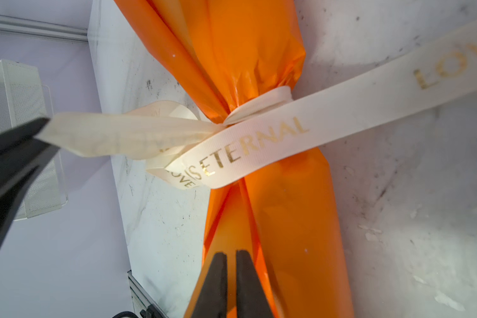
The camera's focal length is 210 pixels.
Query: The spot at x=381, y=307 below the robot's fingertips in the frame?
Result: Yes
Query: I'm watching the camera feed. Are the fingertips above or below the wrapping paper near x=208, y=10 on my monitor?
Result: Below
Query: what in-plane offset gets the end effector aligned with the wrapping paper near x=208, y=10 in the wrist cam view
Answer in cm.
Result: Left: 1.0 centimetres, up: 9.4 centimetres
